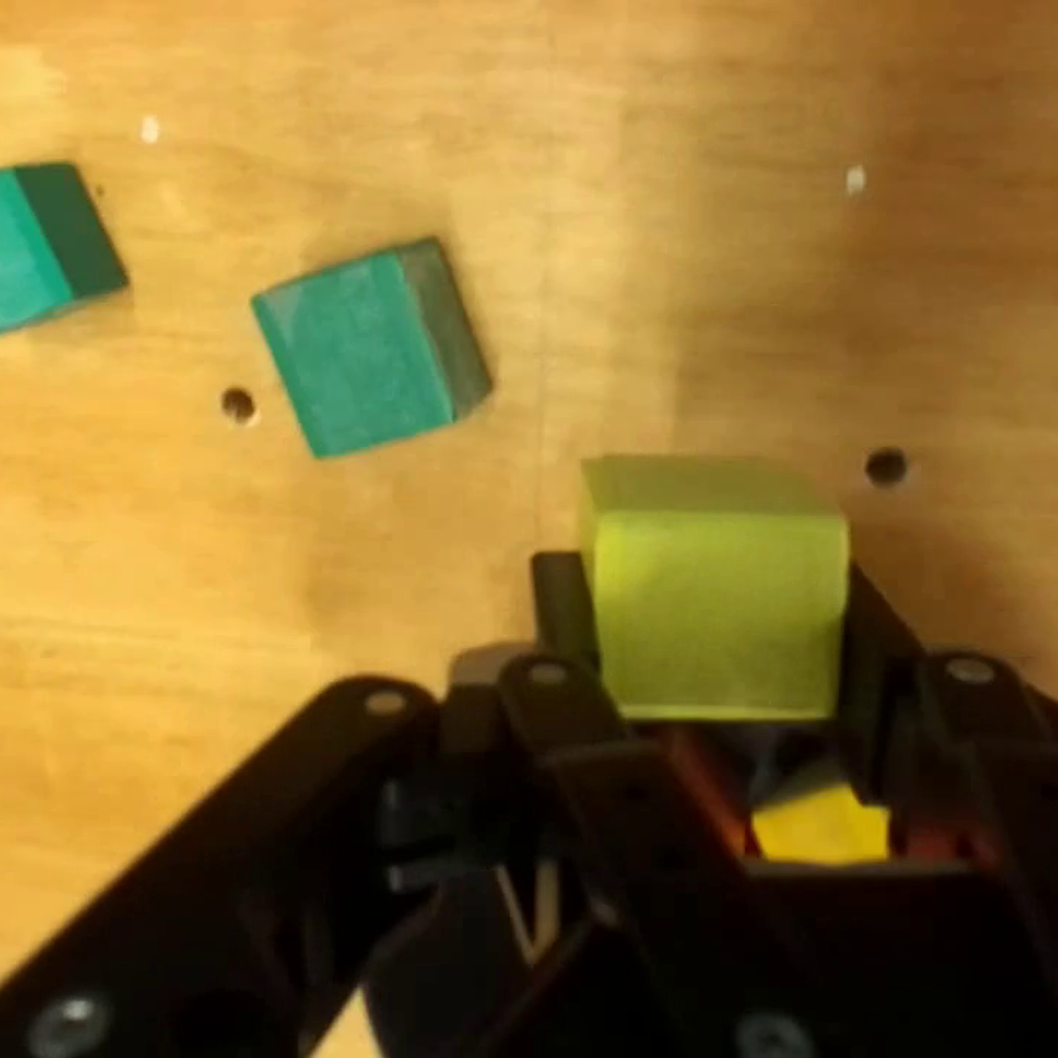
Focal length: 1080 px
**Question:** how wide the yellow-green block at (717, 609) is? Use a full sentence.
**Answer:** From the image, the width of the yellow-green block at (717, 609) is estimated at 3.6 centimetres.

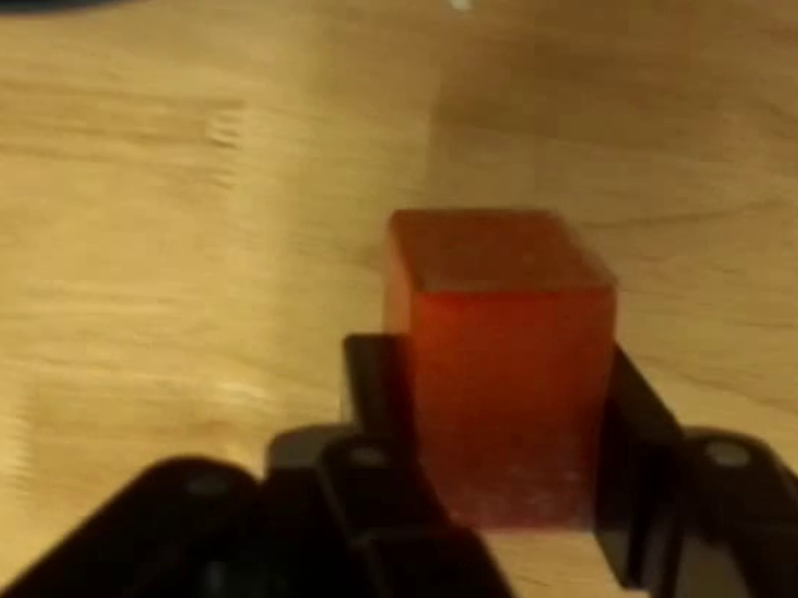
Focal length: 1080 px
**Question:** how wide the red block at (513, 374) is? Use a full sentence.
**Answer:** From the image, the width of the red block at (513, 374) is estimated at 2.8 centimetres.

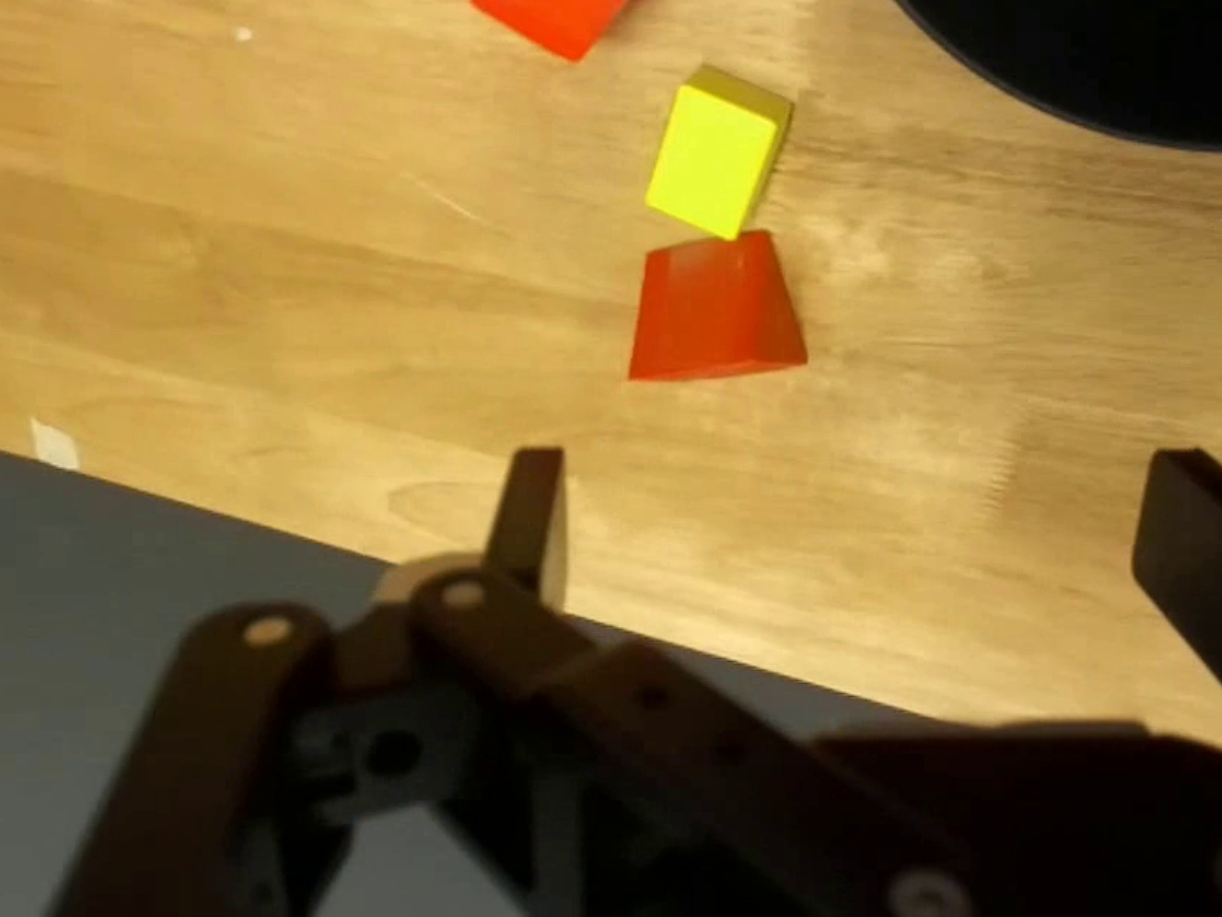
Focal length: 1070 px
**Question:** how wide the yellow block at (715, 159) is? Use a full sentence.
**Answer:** From the image, the width of the yellow block at (715, 159) is estimated at 3.0 centimetres.

